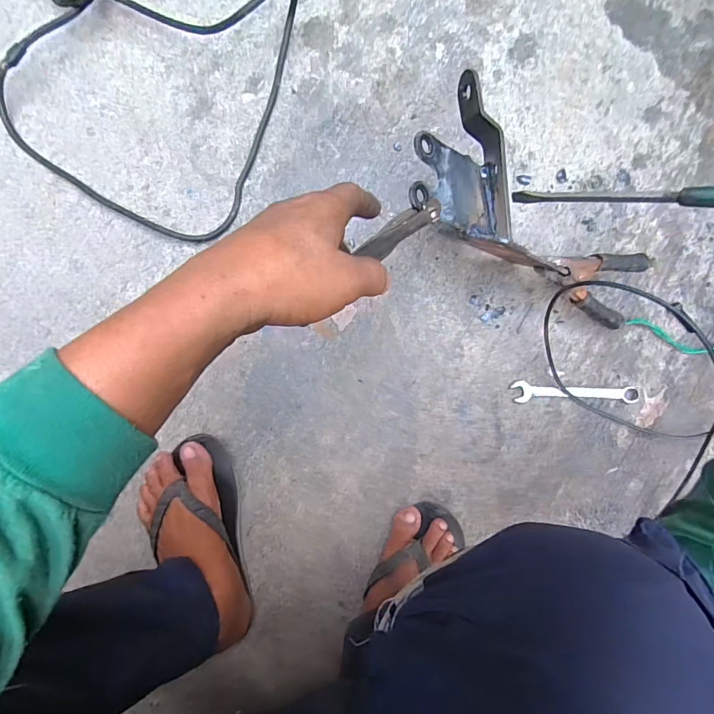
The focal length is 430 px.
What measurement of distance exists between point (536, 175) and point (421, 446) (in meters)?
0.39

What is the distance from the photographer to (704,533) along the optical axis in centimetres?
26.2

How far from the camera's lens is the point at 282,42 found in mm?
576

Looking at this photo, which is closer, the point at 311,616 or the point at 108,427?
the point at 108,427

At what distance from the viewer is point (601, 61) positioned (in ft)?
1.91

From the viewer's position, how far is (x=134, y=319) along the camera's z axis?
0.624ft

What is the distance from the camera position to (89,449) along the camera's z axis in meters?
0.18

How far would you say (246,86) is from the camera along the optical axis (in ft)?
1.89

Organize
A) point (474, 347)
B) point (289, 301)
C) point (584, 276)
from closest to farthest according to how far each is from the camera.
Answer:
point (289, 301), point (584, 276), point (474, 347)

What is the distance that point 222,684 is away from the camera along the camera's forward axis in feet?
1.80

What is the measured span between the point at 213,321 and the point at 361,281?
8.6cm

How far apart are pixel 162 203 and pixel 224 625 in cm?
50.7

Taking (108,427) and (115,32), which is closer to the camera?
(108,427)

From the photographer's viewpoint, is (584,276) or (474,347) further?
(474,347)

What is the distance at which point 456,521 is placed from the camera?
20.94 inches

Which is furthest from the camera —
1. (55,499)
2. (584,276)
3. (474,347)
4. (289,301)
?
(474,347)

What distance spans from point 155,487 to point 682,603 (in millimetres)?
500

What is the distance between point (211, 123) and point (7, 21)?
1.030 feet

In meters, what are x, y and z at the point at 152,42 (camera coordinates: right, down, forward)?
(-0.275, -0.424, 0.585)

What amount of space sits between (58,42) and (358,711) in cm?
81.2

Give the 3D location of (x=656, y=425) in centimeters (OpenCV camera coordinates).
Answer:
(39.0, 8.9, 54.5)

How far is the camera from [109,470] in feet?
0.63

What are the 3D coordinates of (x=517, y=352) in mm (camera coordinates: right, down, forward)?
(209, -6, 550)
